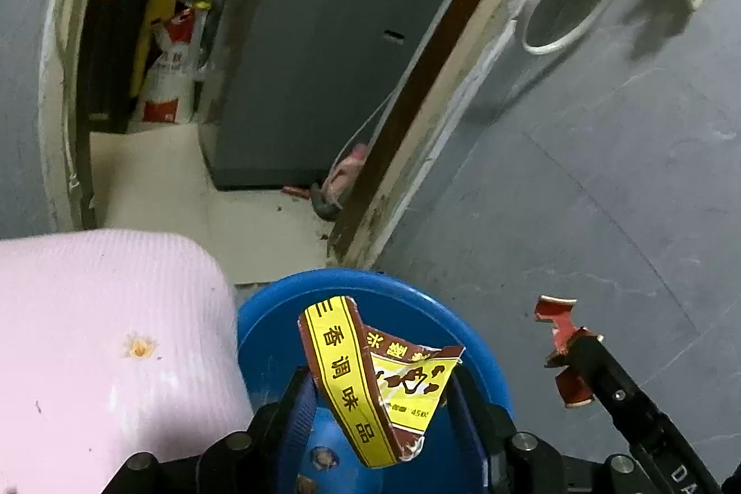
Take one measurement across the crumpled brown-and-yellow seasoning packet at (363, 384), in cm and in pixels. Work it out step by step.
Physical size ≈ 4.6 cm
Edge pixels: (307, 359), (433, 415)
Apparent size = √((433 - 307)² + (415 - 359)²) = 138 px
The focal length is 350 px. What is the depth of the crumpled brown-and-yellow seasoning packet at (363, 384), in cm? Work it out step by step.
Depth = focal length × physical size / apparent size = 350 × 4.6 / 138 = 11.7 cm
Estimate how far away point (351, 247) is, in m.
0.926
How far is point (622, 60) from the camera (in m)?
0.408
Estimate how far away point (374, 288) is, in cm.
37.0
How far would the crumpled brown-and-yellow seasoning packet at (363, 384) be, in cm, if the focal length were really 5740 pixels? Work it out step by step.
Depth = focal length × physical size / apparent size = 5740 × 4.6 / 138 = 191.3 cm
